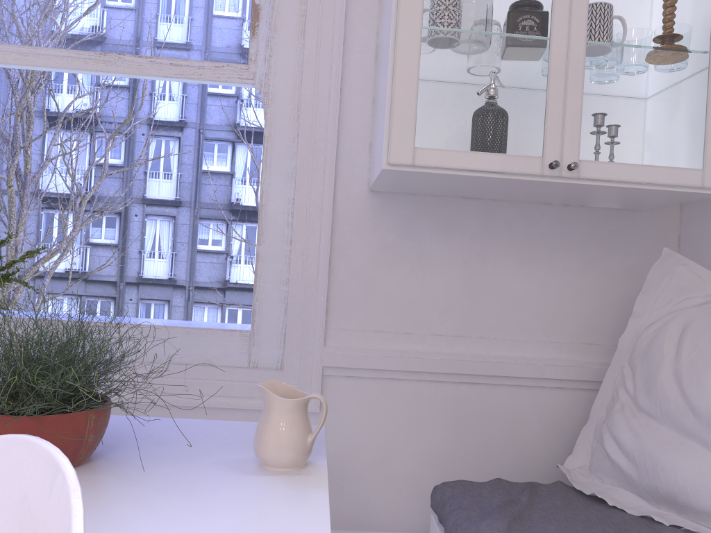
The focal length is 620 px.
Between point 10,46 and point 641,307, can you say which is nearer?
point 641,307

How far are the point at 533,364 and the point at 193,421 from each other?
969 mm

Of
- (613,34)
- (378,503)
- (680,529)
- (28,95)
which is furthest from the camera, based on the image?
(28,95)

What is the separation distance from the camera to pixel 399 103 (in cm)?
140

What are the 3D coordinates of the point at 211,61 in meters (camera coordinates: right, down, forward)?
(-0.45, -0.64, 1.91)

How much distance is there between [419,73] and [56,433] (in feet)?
3.39

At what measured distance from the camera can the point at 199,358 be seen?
179 cm

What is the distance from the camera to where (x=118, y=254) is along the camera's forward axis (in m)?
5.02

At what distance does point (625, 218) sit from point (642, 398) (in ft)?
1.88

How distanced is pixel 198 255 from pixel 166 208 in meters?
0.46

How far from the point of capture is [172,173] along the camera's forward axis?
504 centimetres

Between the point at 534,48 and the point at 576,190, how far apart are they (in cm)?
36

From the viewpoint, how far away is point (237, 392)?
1756 millimetres

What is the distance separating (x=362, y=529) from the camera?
5.85ft

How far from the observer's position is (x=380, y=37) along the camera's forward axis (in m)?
1.71

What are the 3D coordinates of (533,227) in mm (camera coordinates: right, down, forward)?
(526, -116, 1819)

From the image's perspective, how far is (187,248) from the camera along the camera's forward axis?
16.6ft

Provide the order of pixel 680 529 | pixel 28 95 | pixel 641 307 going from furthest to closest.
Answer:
pixel 28 95 → pixel 641 307 → pixel 680 529

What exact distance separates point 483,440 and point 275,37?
1.33m

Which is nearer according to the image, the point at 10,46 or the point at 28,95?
the point at 10,46

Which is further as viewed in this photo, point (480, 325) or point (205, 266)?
point (205, 266)

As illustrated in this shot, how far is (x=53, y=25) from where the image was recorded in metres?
1.88

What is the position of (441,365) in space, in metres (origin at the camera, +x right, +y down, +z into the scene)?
(0.25, 0.29, 1.78)
